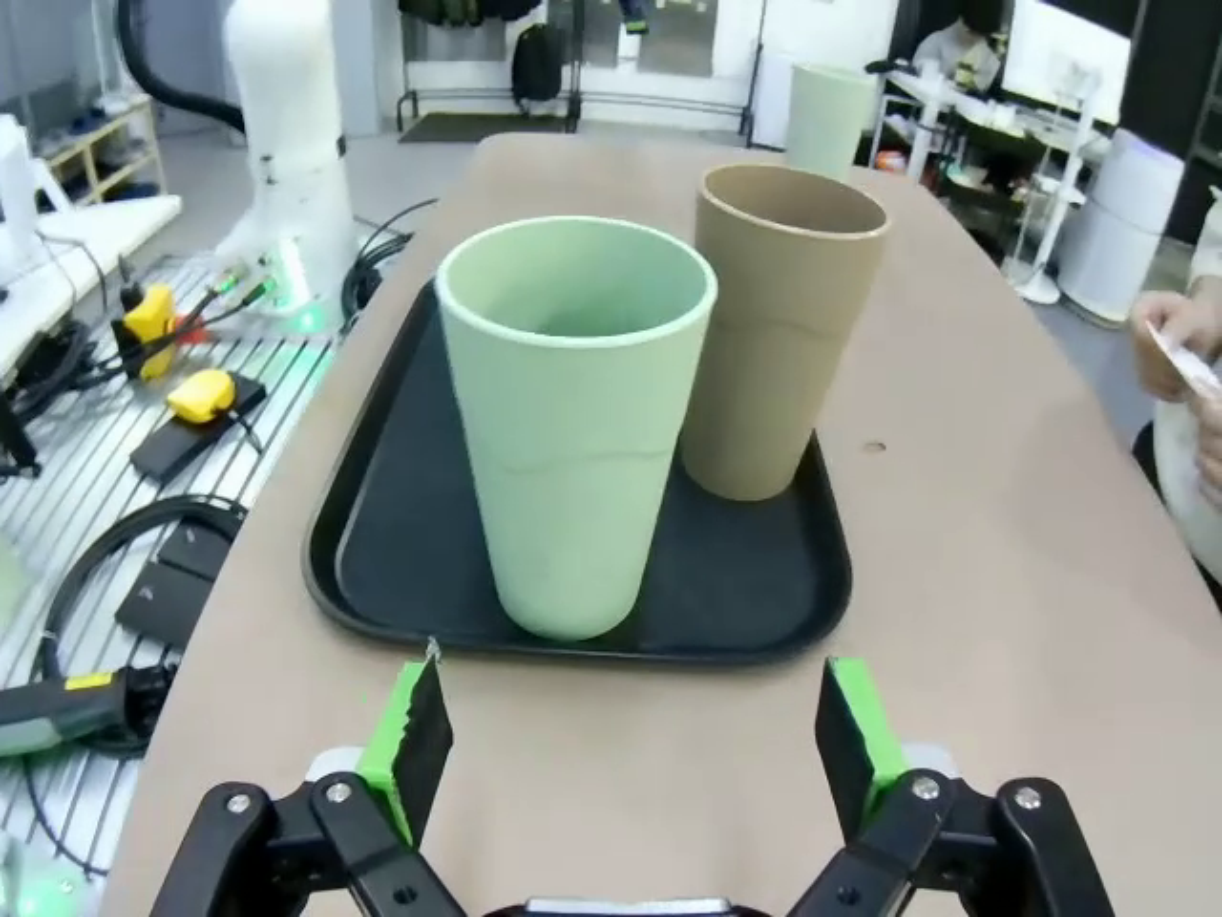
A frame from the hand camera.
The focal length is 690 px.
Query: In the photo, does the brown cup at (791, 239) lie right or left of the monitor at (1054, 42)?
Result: Left
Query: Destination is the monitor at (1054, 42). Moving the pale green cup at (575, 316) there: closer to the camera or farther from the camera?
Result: Farther
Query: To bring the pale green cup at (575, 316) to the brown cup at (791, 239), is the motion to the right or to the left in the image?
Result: Right
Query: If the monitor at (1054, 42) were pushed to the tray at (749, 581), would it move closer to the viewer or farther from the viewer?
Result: Closer
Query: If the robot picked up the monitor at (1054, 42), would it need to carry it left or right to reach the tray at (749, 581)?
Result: Left
